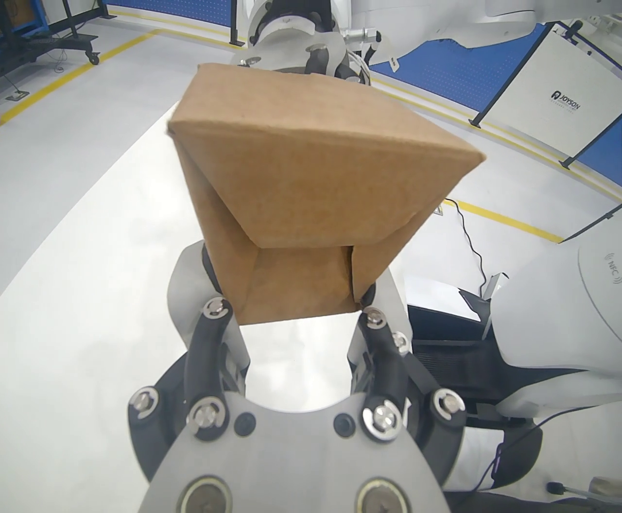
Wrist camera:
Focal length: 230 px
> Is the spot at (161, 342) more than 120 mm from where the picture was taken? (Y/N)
Y
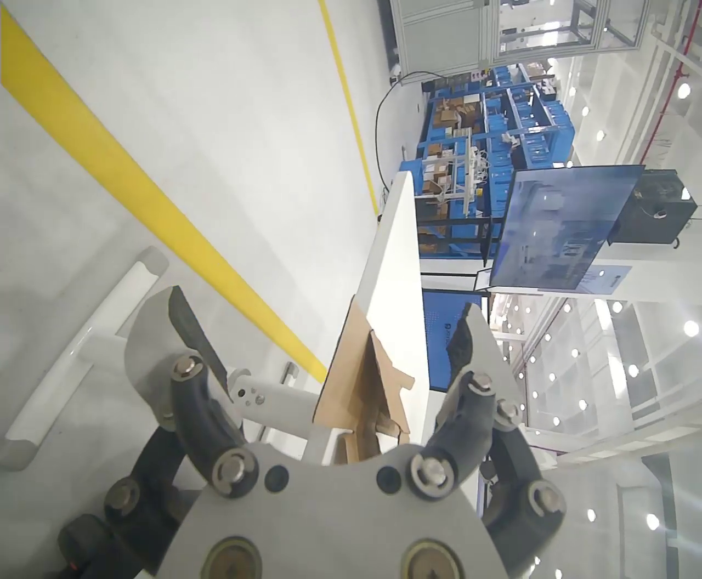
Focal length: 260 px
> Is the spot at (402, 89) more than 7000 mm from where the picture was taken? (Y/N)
N
